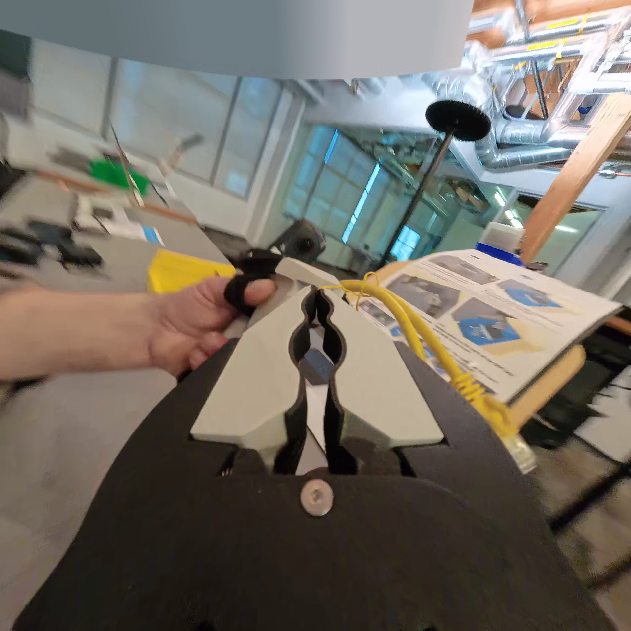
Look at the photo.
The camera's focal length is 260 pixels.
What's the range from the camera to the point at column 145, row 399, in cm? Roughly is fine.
37 centimetres
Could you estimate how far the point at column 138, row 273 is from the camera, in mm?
807 millimetres
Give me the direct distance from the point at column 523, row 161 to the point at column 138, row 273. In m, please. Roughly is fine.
3.96 metres
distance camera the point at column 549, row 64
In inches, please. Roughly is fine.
101 inches
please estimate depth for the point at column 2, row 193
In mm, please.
1454 millimetres
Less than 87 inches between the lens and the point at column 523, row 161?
Nope
